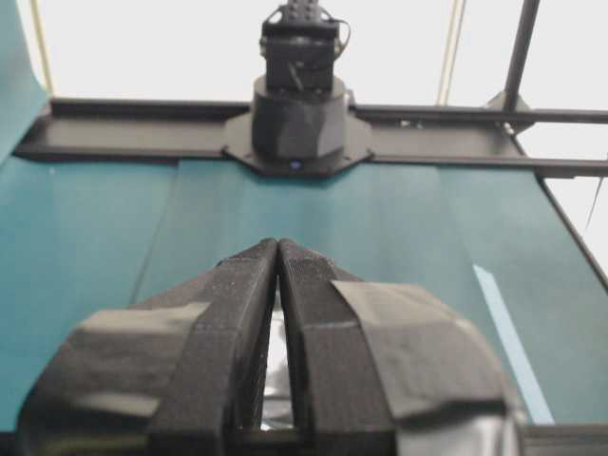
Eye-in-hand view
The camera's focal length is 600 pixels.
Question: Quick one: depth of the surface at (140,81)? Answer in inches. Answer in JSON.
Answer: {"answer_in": 60.0}

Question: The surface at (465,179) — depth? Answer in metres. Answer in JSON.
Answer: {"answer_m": 0.749}

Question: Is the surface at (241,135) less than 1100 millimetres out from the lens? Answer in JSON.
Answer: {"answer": true}

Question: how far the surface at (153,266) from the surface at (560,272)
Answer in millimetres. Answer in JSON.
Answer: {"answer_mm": 397}

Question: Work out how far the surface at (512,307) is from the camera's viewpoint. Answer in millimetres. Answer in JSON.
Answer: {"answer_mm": 545}

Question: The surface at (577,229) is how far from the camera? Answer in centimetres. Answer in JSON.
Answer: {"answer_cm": 65.3}

